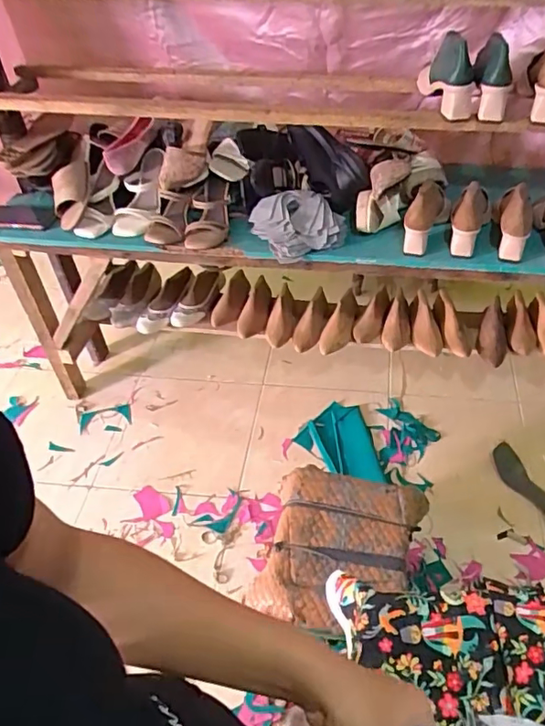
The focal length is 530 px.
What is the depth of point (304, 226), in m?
1.131
